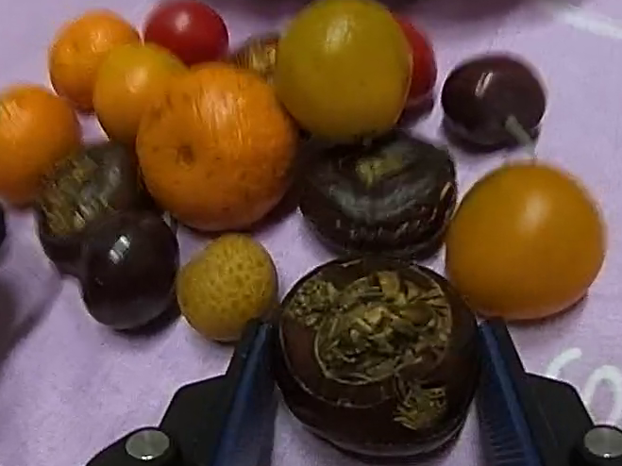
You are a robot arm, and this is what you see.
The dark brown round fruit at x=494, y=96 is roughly 3.1 centimeters across.
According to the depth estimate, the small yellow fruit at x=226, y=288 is 12.9 centimeters from the camera.
